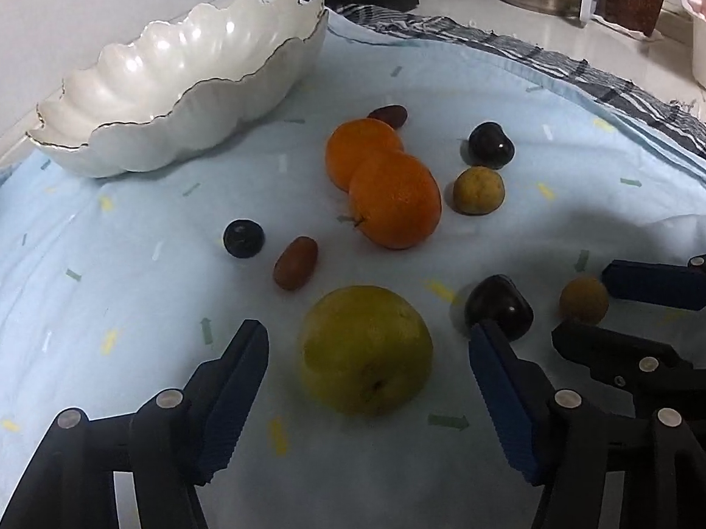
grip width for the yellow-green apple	1.7 inches
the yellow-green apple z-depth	4.3 inches
